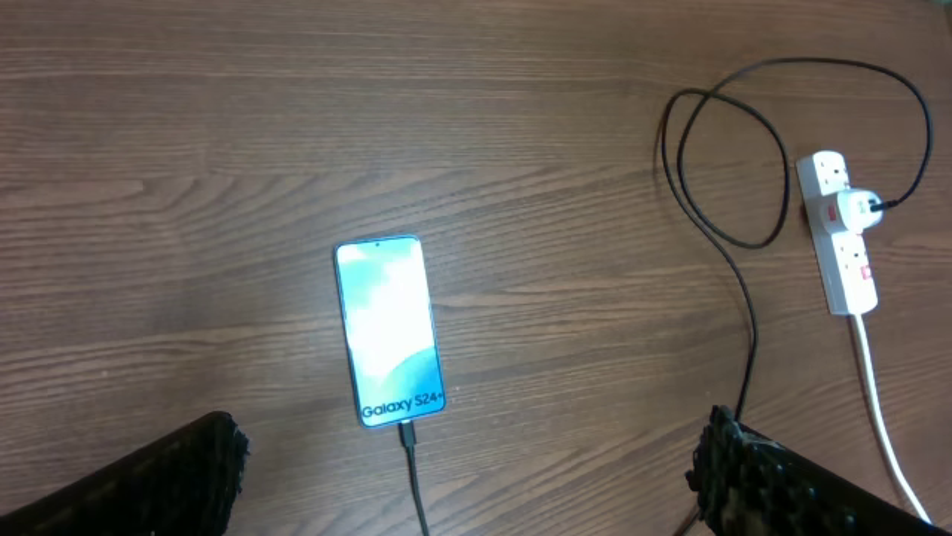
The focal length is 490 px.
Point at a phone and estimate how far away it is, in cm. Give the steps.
Position in the image: (381, 273)
Edges: (375, 238), (403, 419)
Apparent span = √((403 - 375)² + (419 - 238)²) = 183 px
Physical span ≈ 15.8 cm
Distance = focal length × physical span / apparent span = 490 × 15.8 / 183 = 42.3 cm
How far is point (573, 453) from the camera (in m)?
0.469
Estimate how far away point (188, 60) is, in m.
0.403
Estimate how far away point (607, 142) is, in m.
0.532
